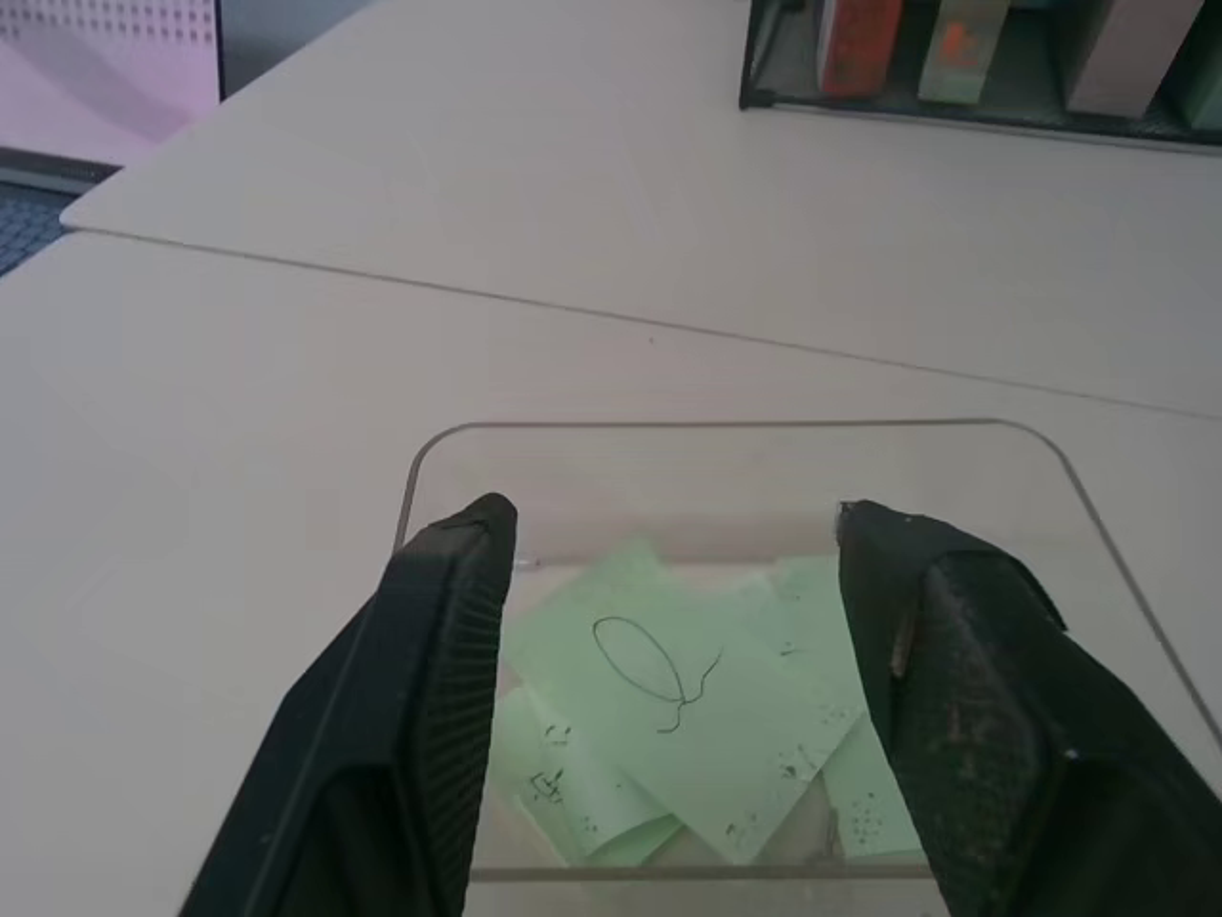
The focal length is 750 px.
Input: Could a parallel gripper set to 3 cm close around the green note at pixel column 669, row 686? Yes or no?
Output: no
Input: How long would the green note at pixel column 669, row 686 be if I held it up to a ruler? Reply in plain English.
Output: It measures roughly 7.6 cm.
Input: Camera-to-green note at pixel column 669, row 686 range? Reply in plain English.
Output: About 18.5 cm.
